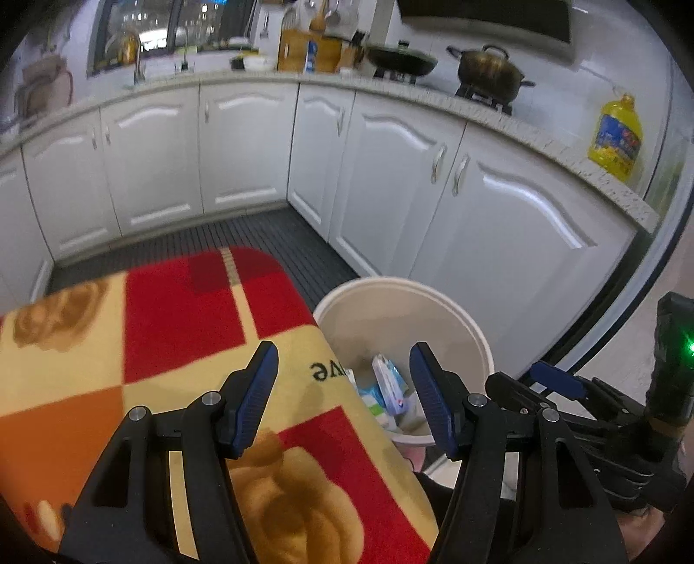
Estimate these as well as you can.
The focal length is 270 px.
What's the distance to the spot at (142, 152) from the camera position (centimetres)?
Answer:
79.3 centimetres
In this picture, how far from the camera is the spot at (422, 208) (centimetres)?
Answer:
68.5 centimetres
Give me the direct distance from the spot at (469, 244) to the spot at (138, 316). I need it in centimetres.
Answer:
65.3 centimetres
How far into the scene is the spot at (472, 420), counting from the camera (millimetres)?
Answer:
69 millimetres
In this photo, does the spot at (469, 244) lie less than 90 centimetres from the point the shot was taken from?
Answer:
yes
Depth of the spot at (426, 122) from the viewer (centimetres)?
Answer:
57.4 centimetres
